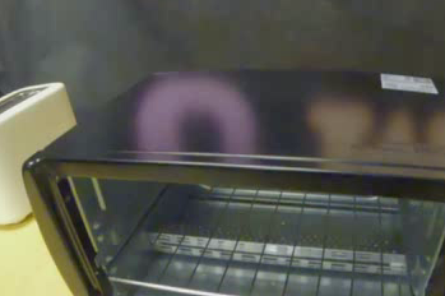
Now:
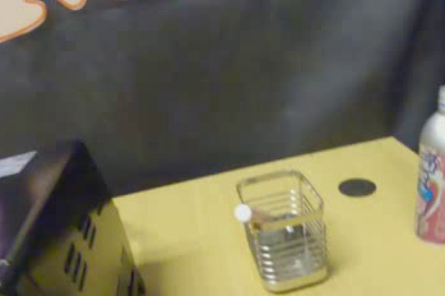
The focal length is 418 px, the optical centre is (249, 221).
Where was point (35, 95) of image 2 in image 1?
[339, 25]
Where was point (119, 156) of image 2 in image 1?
hidden
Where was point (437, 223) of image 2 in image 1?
out of view
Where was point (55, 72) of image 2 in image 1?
[368, 10]
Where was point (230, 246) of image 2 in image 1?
out of view
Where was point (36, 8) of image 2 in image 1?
out of view
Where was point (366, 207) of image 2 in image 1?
out of view
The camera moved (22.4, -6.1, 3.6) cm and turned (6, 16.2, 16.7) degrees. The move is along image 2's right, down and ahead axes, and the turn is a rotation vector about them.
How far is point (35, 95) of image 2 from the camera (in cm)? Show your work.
In image 1: (339, 25)
Lens distortion: too large to triangulate
Depth by eye ≈ 59.5 cm
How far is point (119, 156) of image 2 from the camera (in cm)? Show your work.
In image 1: hidden, so can't triangulate
Depth by eye ≈ 69.1 cm
